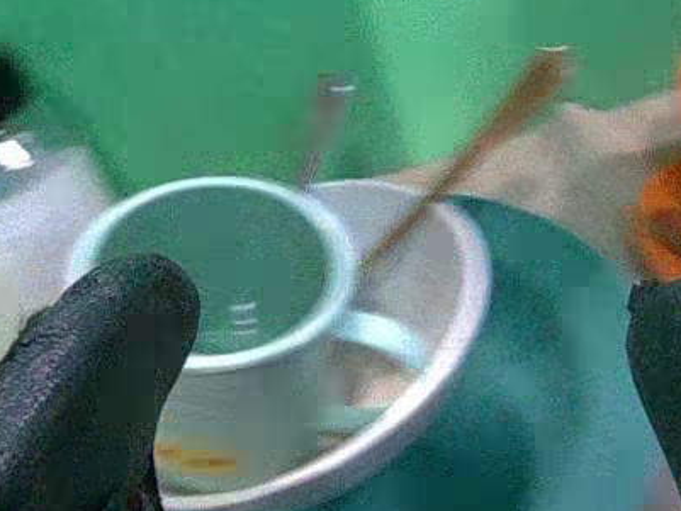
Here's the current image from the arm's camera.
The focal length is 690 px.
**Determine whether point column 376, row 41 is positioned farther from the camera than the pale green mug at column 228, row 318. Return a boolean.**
true

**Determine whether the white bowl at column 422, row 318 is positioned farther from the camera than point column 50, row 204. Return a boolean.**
false

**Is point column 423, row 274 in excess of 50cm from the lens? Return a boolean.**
false

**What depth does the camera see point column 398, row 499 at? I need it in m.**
approx. 0.249m

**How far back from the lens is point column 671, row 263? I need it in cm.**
approx. 28.5cm

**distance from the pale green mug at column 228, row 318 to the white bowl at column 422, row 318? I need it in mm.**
approx. 70mm

